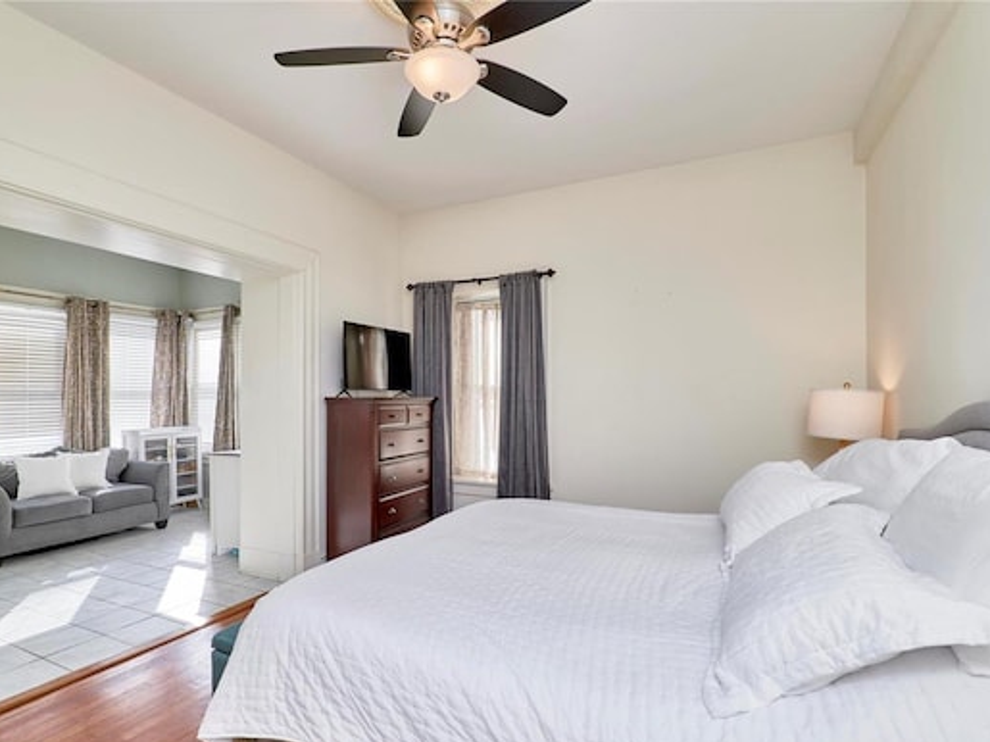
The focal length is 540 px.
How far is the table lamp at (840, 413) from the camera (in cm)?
271.3
